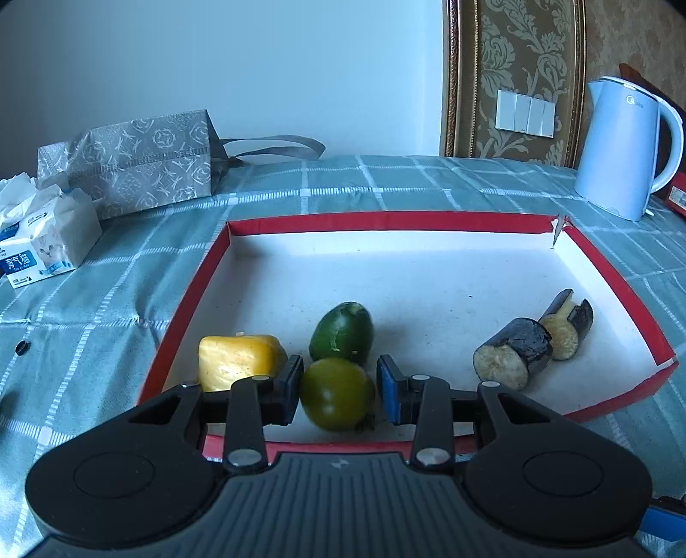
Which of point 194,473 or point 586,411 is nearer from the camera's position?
point 194,473

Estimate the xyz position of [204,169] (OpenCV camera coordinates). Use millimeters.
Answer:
(-174, -150, 370)

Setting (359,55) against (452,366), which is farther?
(359,55)

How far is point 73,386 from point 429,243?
0.301 m

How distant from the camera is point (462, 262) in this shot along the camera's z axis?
0.253m

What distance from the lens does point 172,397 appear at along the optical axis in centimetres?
8.4

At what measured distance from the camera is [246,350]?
14.8cm

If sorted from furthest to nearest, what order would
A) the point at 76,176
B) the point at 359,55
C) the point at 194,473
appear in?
the point at 359,55
the point at 76,176
the point at 194,473

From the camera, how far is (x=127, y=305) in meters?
0.221

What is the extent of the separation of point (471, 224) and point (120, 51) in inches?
30.30

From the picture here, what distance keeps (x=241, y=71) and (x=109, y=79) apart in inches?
12.66

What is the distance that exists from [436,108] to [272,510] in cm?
69.1

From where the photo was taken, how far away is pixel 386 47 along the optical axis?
20.33 inches

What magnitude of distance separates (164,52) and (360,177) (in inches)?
20.56

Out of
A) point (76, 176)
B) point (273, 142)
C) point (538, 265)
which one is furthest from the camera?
point (273, 142)

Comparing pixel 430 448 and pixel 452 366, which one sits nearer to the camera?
pixel 430 448

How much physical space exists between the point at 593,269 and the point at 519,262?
71 mm

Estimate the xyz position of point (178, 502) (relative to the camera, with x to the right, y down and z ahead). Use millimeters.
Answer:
(-29, 39, 43)

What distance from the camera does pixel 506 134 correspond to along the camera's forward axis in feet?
1.916

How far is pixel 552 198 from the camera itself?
0.393 metres

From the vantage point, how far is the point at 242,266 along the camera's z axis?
0.845 ft

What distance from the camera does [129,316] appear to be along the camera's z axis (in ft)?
0.694

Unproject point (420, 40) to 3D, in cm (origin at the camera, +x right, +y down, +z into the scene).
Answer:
(17.0, -50.9, 50.8)
